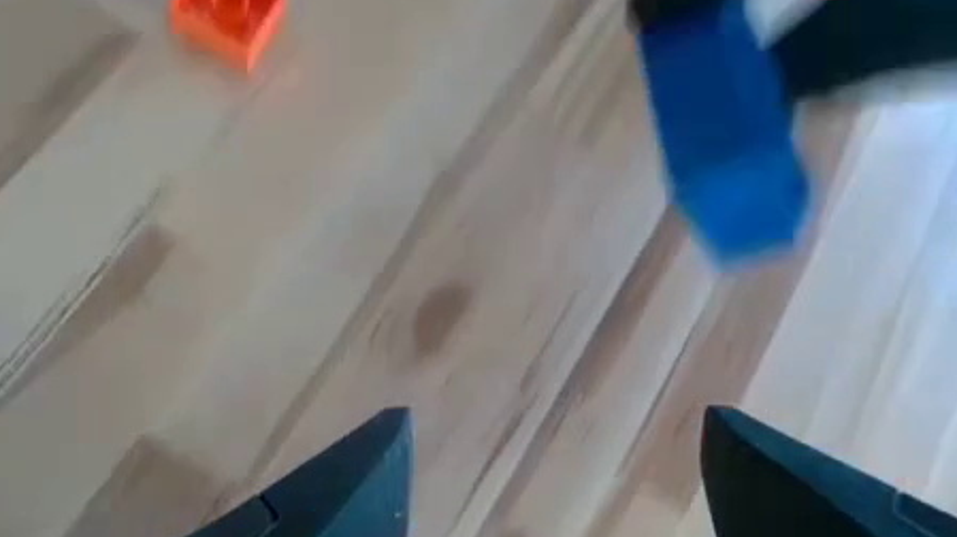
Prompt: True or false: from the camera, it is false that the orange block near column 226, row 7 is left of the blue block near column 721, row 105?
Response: False

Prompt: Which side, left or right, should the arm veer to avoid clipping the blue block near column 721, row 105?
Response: Left

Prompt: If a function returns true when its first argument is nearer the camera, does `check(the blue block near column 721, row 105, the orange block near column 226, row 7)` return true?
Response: Yes

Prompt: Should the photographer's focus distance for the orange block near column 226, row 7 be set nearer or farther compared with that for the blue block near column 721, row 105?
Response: Farther

